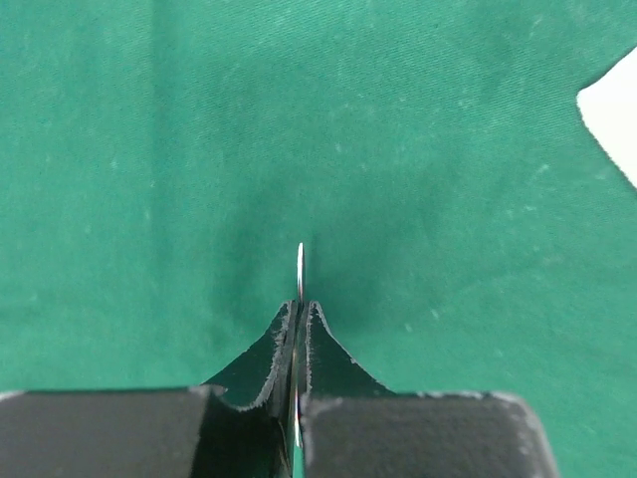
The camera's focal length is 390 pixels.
Q1. please estimate depth for the dark green cloth seen at (x=149, y=149)
Round it.
A1. Around 0.14 m.

Q2. Depth of the point at (x=182, y=48) from the viewer? Round it.
A2. Around 0.13 m.

Q3. Work out how far the thin metal instrument seen at (x=300, y=267) is from the camera's viewpoint. Round it.
A3. Around 0.15 m.

Q4. At what distance from the camera does the point at (x=201, y=99) appear? Round it.
A4. Around 0.13 m.

Q5. I want to know how far the point at (x=298, y=191) is from the camera. Round it.
A5. Around 0.14 m.

Q6. Compare the depth of the point at (x=145, y=385) and the point at (x=213, y=157). Which is farther?
A6. The point at (x=145, y=385).

